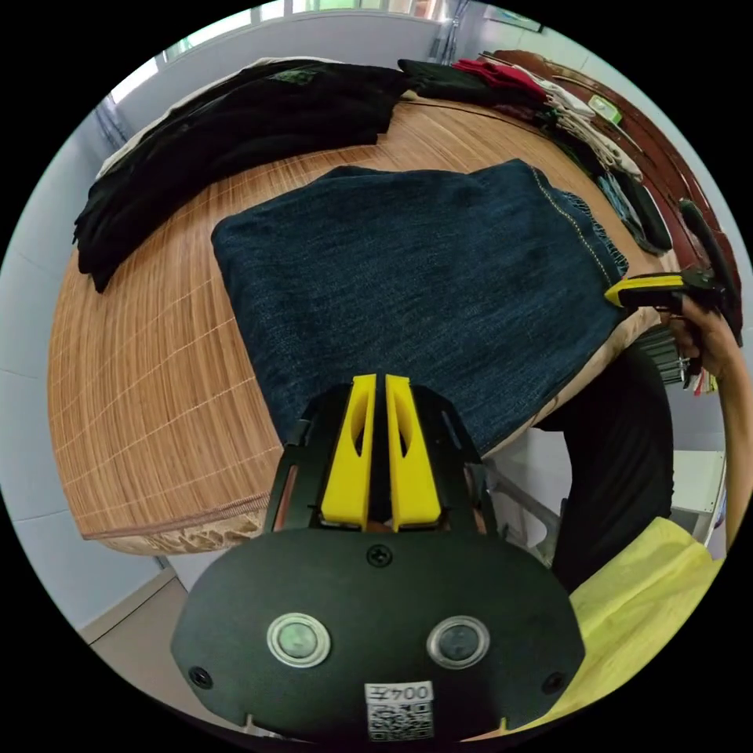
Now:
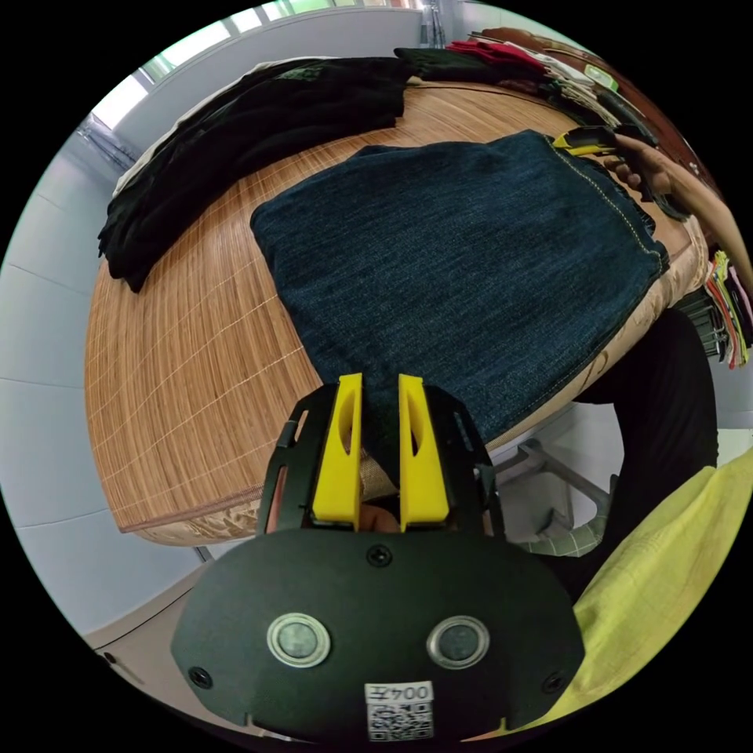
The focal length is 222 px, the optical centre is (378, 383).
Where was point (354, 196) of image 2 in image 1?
[317, 222]
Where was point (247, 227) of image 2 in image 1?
[209, 239]
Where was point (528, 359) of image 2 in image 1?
[472, 410]
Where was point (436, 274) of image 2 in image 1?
[389, 316]
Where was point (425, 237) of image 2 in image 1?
[384, 274]
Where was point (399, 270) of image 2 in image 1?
[352, 309]
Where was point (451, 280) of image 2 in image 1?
[403, 323]
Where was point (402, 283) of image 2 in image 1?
[354, 324]
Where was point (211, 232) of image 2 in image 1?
[175, 240]
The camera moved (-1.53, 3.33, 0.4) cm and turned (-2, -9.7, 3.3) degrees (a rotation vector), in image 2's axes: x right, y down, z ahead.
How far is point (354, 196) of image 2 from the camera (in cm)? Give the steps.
Same point in image 1: (317, 222)
Lens distortion: too large to triangulate
Estimated depth ≈ 20.0 cm
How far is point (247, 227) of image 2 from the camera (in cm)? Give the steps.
Same point in image 1: (209, 239)
Lens distortion: too large to triangulate
Estimated depth ≈ 25.8 cm
